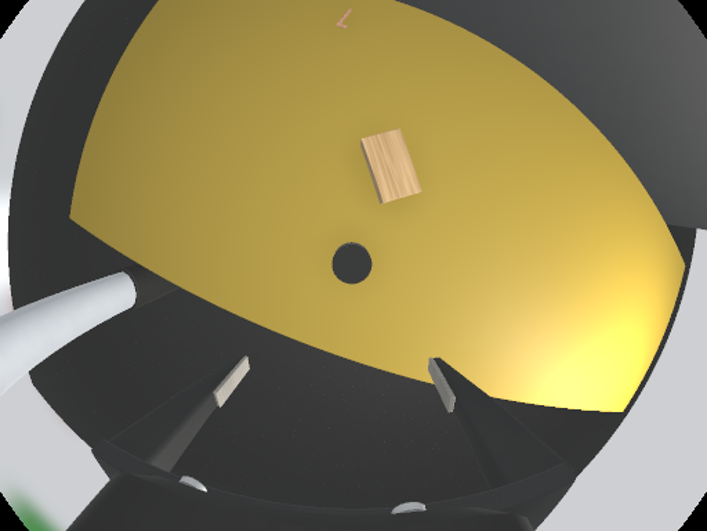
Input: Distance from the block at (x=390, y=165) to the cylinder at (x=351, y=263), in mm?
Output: 143
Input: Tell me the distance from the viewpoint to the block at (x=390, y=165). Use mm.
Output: 329
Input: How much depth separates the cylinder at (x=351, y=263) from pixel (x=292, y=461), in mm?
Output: 1231
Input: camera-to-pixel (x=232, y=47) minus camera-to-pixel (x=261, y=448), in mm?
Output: -1247
